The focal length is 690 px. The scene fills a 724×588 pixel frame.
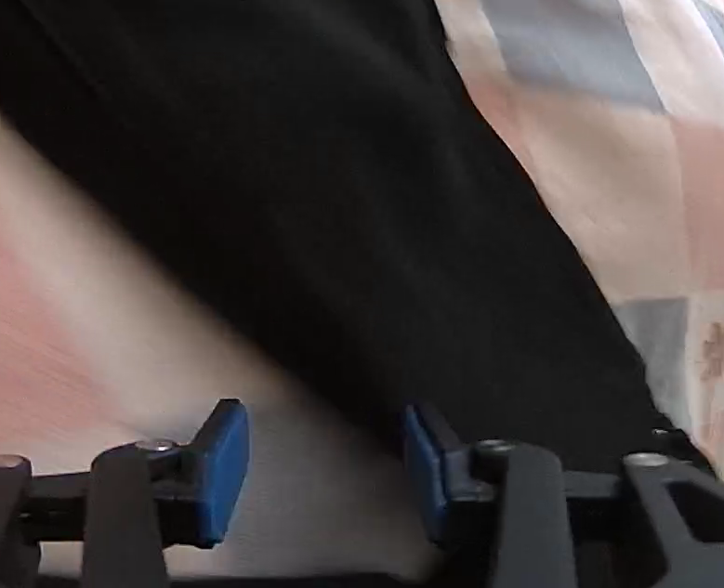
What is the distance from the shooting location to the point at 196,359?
16.9cm

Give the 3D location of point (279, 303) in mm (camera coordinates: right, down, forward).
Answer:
(-20, 2, 168)

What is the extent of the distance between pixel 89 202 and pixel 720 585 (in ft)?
0.470

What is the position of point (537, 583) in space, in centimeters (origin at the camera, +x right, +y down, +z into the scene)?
(1.9, 3.1, 6.7)

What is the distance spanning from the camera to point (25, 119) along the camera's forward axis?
0.444 ft

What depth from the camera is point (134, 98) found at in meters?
0.146

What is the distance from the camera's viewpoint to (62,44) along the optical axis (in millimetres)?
134

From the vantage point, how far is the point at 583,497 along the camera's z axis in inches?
3.71

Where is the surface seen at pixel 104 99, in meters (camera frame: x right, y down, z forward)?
(-0.058, -0.043, 0.143)

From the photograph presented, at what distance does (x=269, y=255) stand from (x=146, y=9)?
6.6 centimetres

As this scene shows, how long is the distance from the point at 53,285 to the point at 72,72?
4.8 cm

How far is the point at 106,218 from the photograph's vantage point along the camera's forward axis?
0.152 meters

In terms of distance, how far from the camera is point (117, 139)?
0.486 ft

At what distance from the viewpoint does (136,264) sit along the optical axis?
0.519 ft

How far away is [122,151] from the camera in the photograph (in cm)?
15.0
